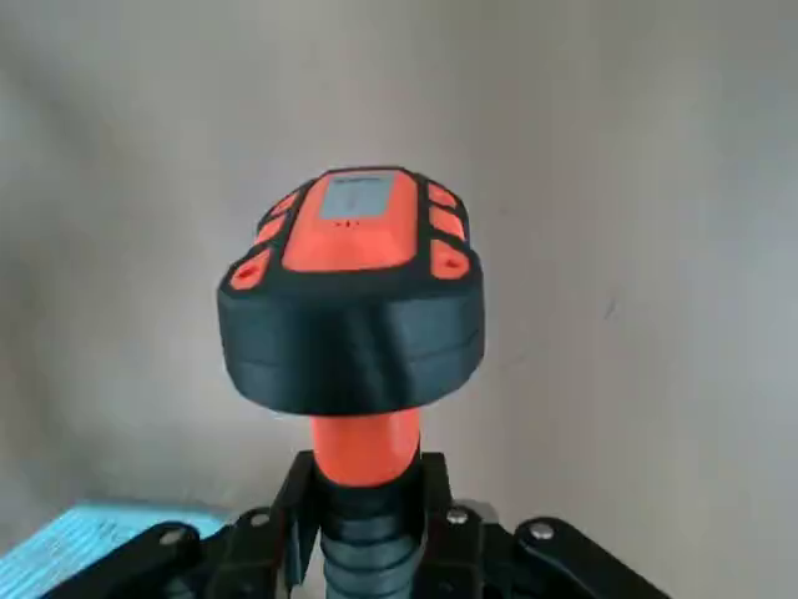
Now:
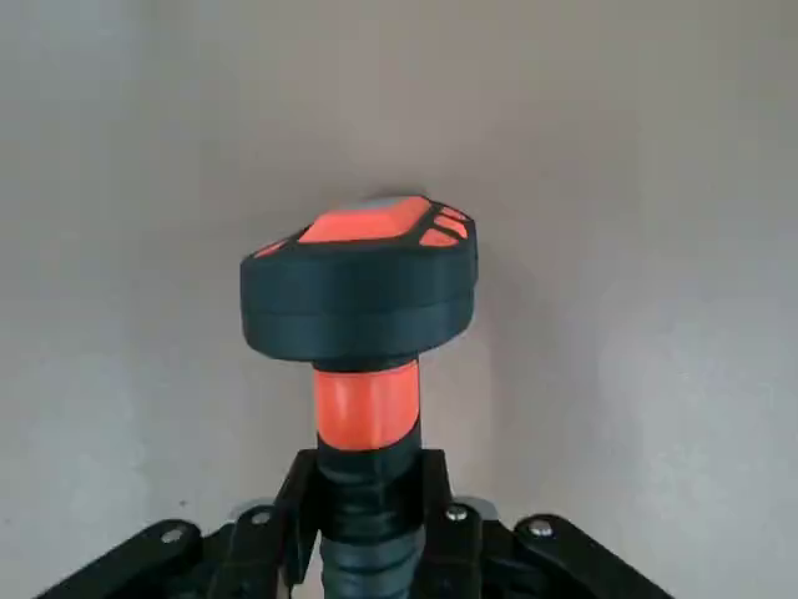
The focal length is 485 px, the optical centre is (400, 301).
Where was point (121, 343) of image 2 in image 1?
[459, 70]
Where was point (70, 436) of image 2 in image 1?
[419, 158]
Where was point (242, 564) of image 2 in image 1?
on the gripper
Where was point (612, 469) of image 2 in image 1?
out of view
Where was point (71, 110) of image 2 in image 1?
out of view
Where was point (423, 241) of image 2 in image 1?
moved
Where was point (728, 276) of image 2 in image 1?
out of view
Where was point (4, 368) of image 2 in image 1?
[364, 110]
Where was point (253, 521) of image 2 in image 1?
on the gripper
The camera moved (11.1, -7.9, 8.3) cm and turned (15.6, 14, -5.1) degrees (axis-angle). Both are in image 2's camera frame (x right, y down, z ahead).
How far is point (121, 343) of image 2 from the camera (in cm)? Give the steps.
Match in image 1: (459, 70)
Lens distortion: small
Without the rotation = (459, 70) rotated by (-15.6, -14, 5.1) degrees = (352, 218)
Shift in x = 352 - 121 = 231 px
Pixels from centre = 352 - 400 = -48 px
Depth = (focal length * move right - pixels from centre * move ahead) / shift = (485 * 11.1 - (-48) * 8.3) / 231 = (5383.5 - (-398.4)) / 231 = 5781.9 / 231 = 25.0 cm
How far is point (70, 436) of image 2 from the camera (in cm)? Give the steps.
Match in image 1: (419, 158)
Lens distortion: small
Without the rotation = (419, 158) rotated by (-15.6, -14, 5.1) degrees = (307, 290)
Shift in x = 307 - 70 = 237 px
Pixels from centre = 307 - 400 = -93 px
Depth = (focal length * move right - pixels from centre * move ahead) / shift = (485 * 11.1 - (-93) * 8.3) / 237 = (5383.5 - (-771.9)) / 237 = 6155.4 / 237 = 26.0 cm
